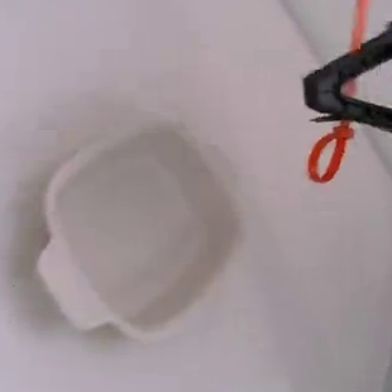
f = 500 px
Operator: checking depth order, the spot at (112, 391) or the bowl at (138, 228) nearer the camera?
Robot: The spot at (112, 391)
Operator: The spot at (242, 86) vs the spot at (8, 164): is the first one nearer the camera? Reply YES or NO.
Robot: NO
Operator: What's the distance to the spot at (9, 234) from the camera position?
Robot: Around 34.1 centimetres
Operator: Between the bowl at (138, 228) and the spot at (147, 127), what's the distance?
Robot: Around 8.7 centimetres
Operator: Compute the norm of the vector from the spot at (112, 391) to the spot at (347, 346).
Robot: Around 33.4 centimetres
